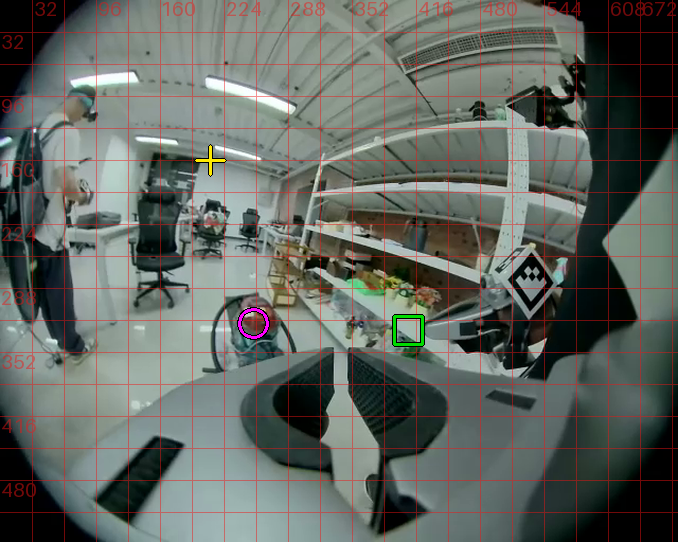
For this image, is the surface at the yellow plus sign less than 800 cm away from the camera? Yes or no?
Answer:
yes
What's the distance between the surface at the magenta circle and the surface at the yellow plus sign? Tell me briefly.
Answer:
Best guess: 633.6 cm.
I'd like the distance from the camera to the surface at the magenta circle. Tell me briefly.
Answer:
About 89.3 cm from the camera.
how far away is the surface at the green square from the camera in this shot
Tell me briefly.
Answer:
Maybe 90.5 cm.
